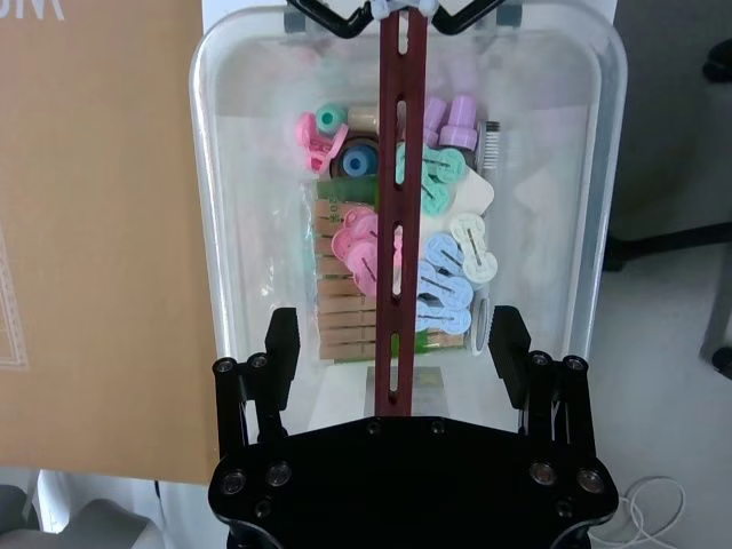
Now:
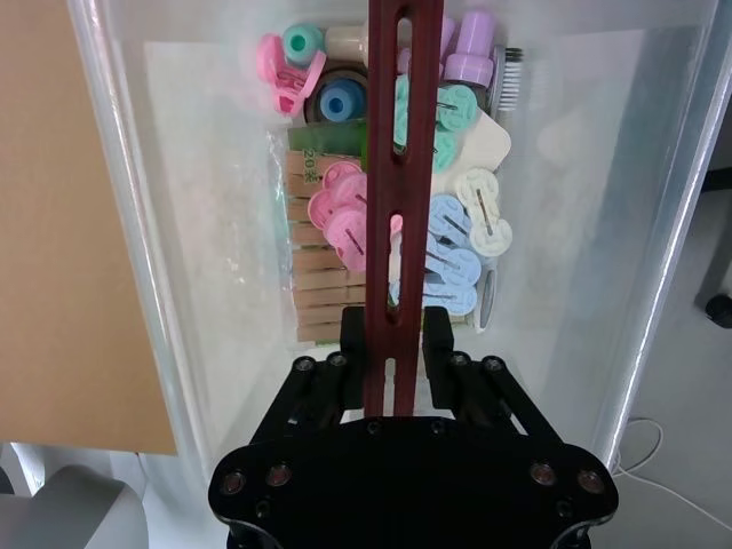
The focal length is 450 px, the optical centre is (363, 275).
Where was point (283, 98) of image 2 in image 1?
[314, 159]
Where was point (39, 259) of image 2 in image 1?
[101, 291]
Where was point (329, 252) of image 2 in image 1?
[348, 280]
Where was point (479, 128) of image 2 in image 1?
[468, 181]
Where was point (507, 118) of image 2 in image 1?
[490, 174]
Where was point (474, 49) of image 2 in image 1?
[461, 122]
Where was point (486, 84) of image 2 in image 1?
[472, 147]
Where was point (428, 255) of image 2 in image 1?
[429, 282]
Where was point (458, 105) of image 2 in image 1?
[450, 163]
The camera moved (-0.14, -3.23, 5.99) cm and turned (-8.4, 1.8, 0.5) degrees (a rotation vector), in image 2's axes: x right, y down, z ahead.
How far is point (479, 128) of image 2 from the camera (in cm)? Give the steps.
Same point in image 1: (468, 181)
Lens distortion: small
Corrected for the turn = (468, 181) rotated by (8.4, -1.8, -0.5) degrees = (456, 109)
Shift in x = 456 - 479 = -23 px
Pixels from centre = 456 - 363 = 93 px
Depth = (focal length * move right - pixels from centre * move ahead) / shift = (450 * (-0.14) - 93 * 5.99) / (-23) = (-63 - 557.07) / (-23) = -620.07 / (-23) = 27.0 cm
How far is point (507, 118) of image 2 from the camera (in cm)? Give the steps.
Same point in image 1: (490, 174)
Lens distortion: small
Corrected for the turn = (490, 174) rotated by (8.4, -1.8, -0.5) degrees = (479, 102)
Shift in x = 479 - 507 = -28 px
Pixels from centre = 479 - 363 = 116 px
Depth = (focal length * move right - pixels from centre * move ahead) / shift = (450 * (-0.14) - 116 * 5.99) / (-28) = (-63 - 694.84) / (-28) = -757.84 / (-28) = 27.1 cm
